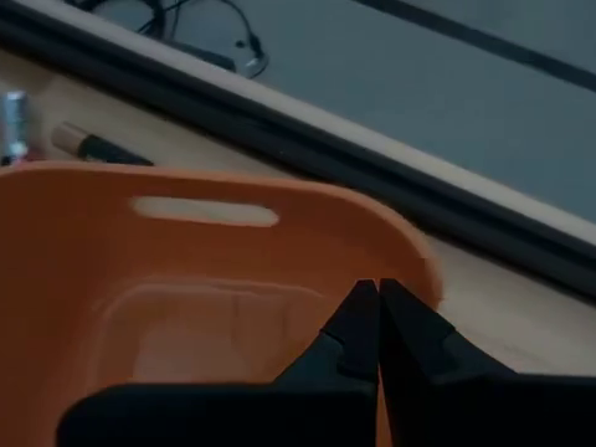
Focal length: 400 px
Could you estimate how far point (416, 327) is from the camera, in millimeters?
74mm
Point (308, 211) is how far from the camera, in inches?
4.9in
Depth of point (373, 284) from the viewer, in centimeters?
9.9cm
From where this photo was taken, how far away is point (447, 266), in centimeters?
18.5cm
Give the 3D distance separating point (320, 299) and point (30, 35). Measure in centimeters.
20.0cm
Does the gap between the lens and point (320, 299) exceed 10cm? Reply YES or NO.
YES
